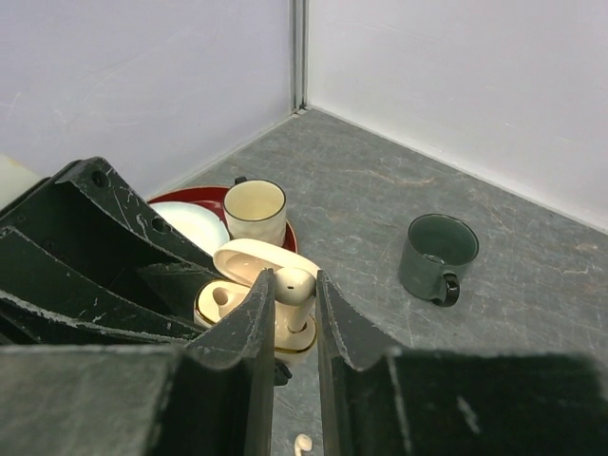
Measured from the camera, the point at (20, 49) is 46.7 cm away.
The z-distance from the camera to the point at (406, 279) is 51.6 cm.
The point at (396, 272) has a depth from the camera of 54.8 cm.
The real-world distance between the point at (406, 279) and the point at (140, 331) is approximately 42.8 cm.
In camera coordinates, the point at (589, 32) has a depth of 51.2 cm.
